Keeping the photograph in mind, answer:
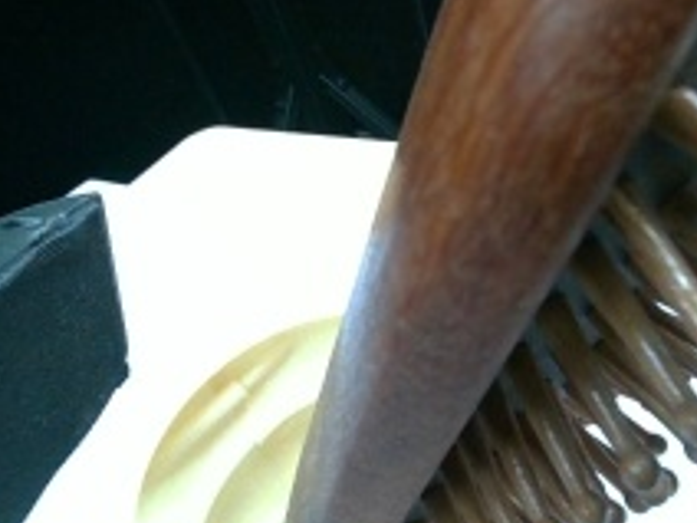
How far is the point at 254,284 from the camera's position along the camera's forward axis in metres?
0.374

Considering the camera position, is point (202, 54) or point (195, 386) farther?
point (202, 54)

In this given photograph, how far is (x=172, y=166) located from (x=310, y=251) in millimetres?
190

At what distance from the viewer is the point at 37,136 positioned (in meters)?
1.173

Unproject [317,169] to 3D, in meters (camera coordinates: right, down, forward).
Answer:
(-0.019, -0.060, 0.469)

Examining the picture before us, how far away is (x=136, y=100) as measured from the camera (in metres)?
1.262

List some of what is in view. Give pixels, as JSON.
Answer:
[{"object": "reddish-brown wooden hairbrush", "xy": [517, 215]}]

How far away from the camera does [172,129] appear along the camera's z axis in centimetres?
132.2

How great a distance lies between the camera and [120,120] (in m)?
1.253

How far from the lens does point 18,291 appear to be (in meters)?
0.076

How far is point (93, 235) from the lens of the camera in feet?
0.292

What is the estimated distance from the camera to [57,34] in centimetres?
114.4

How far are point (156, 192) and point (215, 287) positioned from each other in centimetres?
13.4

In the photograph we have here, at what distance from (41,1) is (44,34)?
0.159ft

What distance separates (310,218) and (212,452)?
233 millimetres

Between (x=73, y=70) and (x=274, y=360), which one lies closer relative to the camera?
(x=274, y=360)

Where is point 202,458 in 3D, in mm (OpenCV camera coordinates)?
(-35, 47, 179)

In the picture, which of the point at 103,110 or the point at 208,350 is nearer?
the point at 208,350
